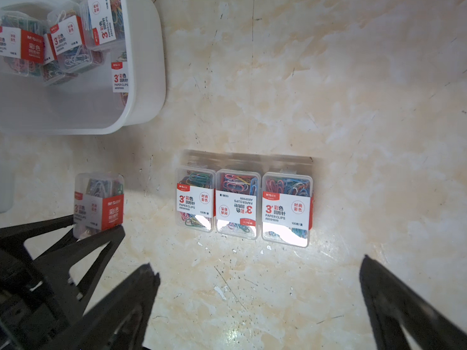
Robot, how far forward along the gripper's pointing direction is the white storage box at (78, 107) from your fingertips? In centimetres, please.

24.0

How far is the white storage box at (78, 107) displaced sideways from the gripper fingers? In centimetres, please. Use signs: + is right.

-26.4

